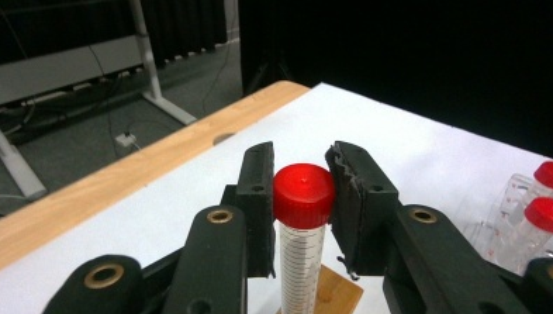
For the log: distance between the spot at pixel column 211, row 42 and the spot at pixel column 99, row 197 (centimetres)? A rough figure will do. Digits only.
233
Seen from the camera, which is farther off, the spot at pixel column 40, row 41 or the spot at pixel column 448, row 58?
spot at pixel column 40, row 41
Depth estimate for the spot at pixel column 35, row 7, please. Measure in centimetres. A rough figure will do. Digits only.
138
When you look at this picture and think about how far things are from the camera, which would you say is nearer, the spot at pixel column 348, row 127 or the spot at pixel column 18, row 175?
spot at pixel column 348, row 127
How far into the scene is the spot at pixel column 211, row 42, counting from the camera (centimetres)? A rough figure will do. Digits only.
248
